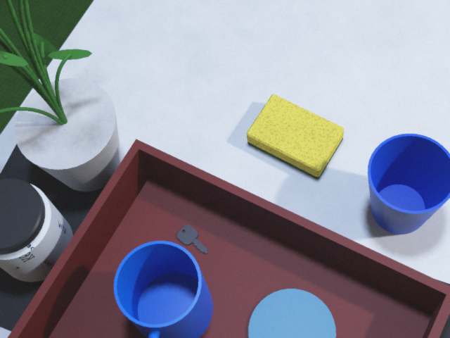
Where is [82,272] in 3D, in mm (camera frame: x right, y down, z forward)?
(-161, 117, 802)

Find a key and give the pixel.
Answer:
(190,238)

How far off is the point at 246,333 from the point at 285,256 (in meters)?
0.097

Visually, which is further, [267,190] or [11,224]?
[267,190]

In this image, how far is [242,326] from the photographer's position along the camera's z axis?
779 millimetres

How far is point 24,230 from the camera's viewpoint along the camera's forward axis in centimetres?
73.1

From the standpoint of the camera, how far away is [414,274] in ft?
2.338

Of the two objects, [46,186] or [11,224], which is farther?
[46,186]

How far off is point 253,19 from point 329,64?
0.403 ft

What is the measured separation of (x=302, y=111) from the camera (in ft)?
2.805

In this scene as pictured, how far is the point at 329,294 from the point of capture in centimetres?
78.4

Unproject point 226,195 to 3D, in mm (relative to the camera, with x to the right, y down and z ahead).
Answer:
(1, 29, 784)

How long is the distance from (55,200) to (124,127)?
0.413ft

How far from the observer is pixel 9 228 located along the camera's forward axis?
0.733 metres

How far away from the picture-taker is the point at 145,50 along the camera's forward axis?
946 mm

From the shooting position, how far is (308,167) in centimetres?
82.9

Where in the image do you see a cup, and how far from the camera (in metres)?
(408,182), 0.821 metres

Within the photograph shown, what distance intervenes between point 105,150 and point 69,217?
120mm

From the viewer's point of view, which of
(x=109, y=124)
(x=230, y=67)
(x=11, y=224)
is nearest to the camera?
(x=11, y=224)
